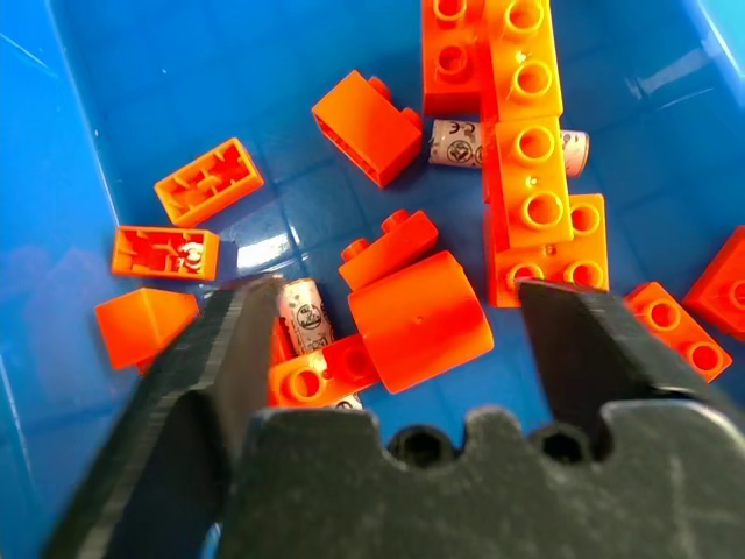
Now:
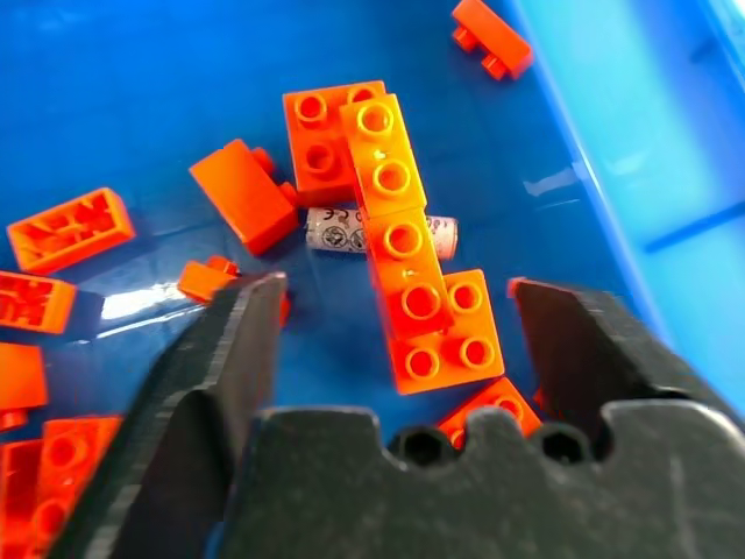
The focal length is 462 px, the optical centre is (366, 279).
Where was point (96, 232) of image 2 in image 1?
[232, 181]
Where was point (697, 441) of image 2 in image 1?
on the gripper
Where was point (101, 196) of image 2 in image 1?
[232, 146]
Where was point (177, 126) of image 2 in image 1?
[284, 70]
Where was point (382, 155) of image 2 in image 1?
[523, 57]
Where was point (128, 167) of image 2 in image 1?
[244, 117]
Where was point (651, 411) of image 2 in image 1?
on the gripper
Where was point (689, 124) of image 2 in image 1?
out of view
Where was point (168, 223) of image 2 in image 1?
[291, 166]
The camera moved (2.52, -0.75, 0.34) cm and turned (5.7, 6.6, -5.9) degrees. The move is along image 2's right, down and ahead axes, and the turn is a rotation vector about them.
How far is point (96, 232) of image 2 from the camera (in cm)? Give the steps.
In image 1: (232, 181)
Lens distortion: small
Corrected for the turn = (232, 181) rotated by (-5.7, -6.6, 5.9) degrees = (184, 209)
Disparity in x = 184 − 96 = 88 px
Pixels from centre = 184 − 366 = -182 px
Depth = (focal length × move right − pixels from centre × move ahead) / disparity = (462 × 2.52 − (-182) × 0.34) / 88 = (1164.24 − (-61.88)) / 88 = 1226.12 / 88 = 13.9 cm
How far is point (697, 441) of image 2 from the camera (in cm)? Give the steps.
In image 1: it moves with the camera, so can't triangulate
Depth by eye ≈ 5.5 cm
